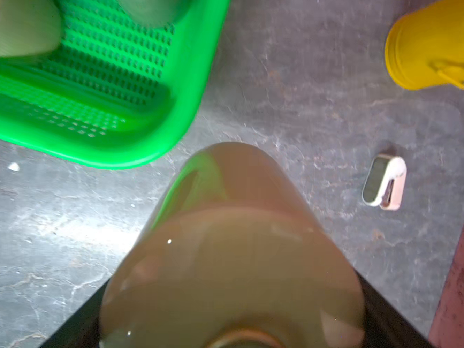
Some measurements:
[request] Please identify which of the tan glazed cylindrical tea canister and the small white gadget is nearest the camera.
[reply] the tan glazed cylindrical tea canister
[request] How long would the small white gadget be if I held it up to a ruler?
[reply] 6.3 centimetres
